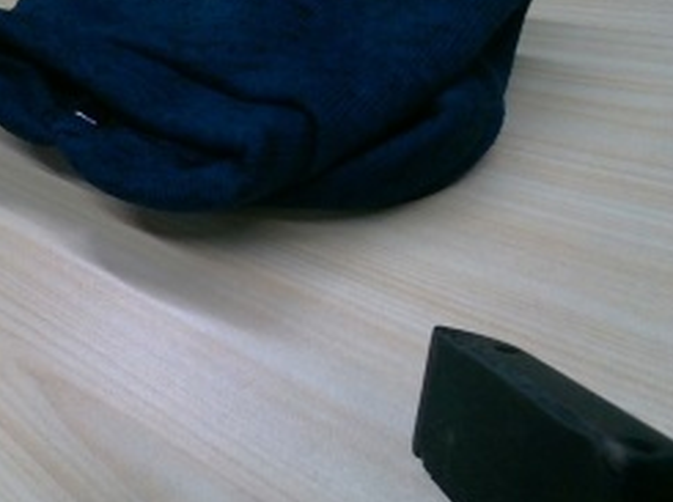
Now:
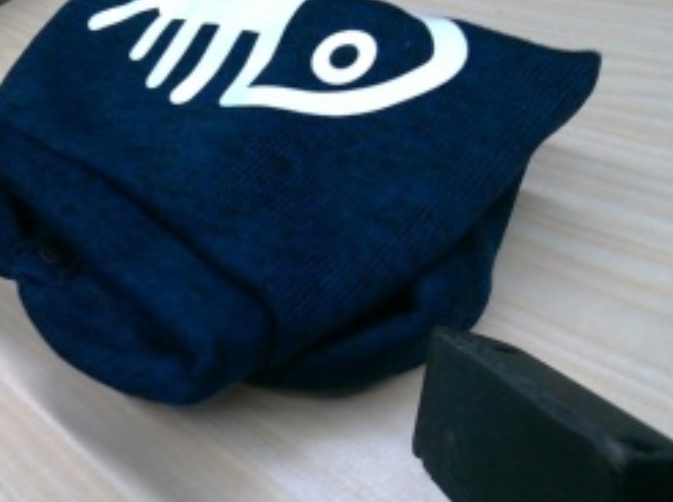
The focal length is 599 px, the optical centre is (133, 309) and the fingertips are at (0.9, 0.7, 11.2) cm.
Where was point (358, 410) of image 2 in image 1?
[391, 228]
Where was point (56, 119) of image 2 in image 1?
[79, 14]
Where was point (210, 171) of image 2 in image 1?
[237, 20]
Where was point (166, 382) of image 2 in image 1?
[218, 180]
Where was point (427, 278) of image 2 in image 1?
[449, 90]
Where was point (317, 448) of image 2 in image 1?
[357, 260]
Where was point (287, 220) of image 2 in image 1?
[314, 52]
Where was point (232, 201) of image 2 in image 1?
[261, 40]
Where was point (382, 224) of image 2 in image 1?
[404, 44]
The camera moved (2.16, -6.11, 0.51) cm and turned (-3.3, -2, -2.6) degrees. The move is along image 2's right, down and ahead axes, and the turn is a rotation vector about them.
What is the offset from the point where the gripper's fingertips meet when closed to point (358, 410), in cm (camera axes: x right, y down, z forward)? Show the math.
In image 1: (391, 228)
Lens distortion: small
With the camera's turn undone = (391, 228) rotated by (3.3, 2, 2.6) degrees = (423, 204)
Disparity in y = 204 − 410 = -206 px
Pixels from centre = 204 − 309 = -105 px
Depth = (focal length × move down − pixels from centre × move ahead) / disparity = (599 × (-6.11) − (-105) × 0.51) / (-206) = (-3659.89 − (-53.55)) / (-206) = -3606.34 / (-206) = 17.5 cm
Right of the camera = (x − centre x) × depth / focal length = (358 − 133) × 17.5 / 599 = 6.6 cm
Down from the camera = (y − centre y) × depth / focal length = (410 − 309) × 17.5 / 599 = 3.0 cm
From the fingertips = (right, down, depth) − fingertips = (6.6, 3.0, 17.5) − (0.9, 0.7, 11.2) = (5.7, 2.3, 6.3) cm
Between the fingers? no
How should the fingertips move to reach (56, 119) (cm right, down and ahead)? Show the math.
In image 1: (79, 14)
Lens distortion: small
With the camera's turn undone = (79, 14) rotated by (3.3, 2, 2.6) degrees = (113, -31)
Disparity in y = -31 − 119 = -150 px
Pixels from centre = -31 − 309 = -340 px
Depth = (focal length × move down − pixels from centre × move ahead) / disparity = (599 × (-6.11) − (-340) × 0.51) / (-150) = (-3659.89 − (-173.4)) / (-150) = -3486.49 / (-150) = 23.2 cm
Right of the camera = (x − centre x) × depth / focal length = (56 − 133) × 23.2 / 599 = -3.0 cm
Down from the camera = (y − centre y) × depth / focal length = (119 − 309) × 23.2 / 599 = -7.4 cm
From the fingertips = (right, down, depth) − fingertips = (-3.0, -7.4, 23.2) − (0.9, 0.7, 11.2) = (-3.9, -8.1, 12.0) cm
Between the fingers? no
